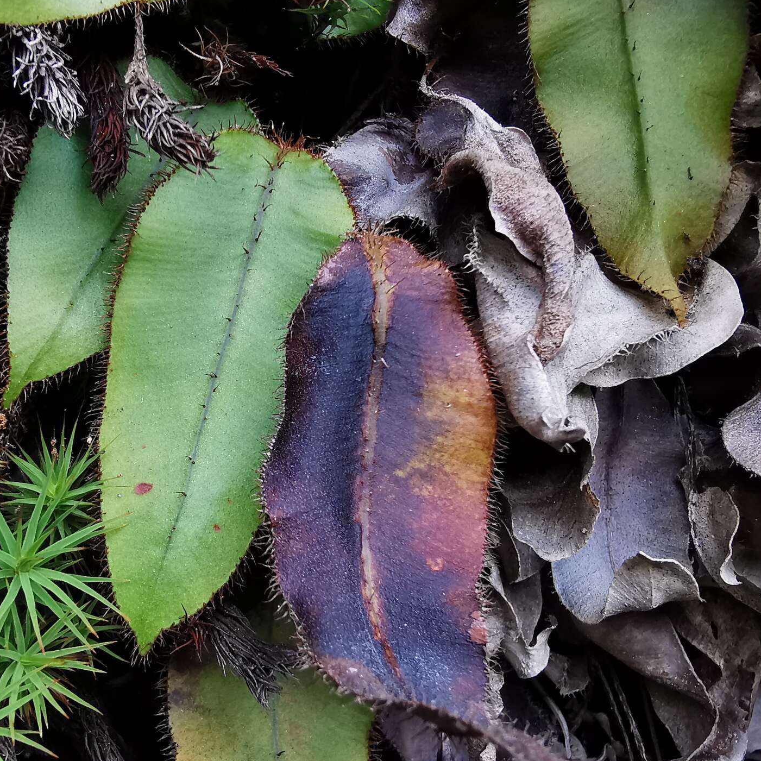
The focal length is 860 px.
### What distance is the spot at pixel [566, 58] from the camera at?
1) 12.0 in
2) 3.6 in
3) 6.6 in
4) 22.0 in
2)

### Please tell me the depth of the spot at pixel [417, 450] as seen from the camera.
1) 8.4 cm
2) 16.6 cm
1)

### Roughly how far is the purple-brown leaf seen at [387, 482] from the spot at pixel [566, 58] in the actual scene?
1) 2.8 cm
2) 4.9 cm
2)

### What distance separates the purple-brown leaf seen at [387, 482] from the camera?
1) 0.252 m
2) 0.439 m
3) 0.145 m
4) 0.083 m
4)

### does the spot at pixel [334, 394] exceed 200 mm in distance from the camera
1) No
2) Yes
1)

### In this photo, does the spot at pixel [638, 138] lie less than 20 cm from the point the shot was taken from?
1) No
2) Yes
2)

